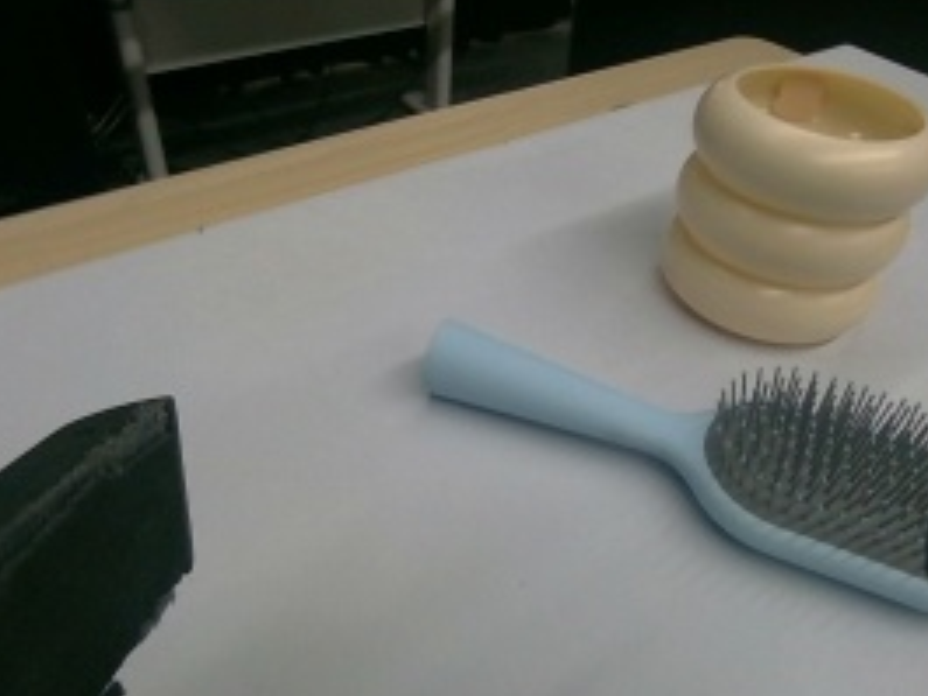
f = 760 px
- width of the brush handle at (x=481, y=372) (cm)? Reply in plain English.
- About 2.3 centimeters, judging by the image.
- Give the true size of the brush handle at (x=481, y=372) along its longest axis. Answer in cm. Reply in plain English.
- Looks like 10.0 centimeters.
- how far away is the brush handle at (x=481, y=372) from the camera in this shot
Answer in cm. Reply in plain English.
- It's roughly 29.5 centimeters from the lens.
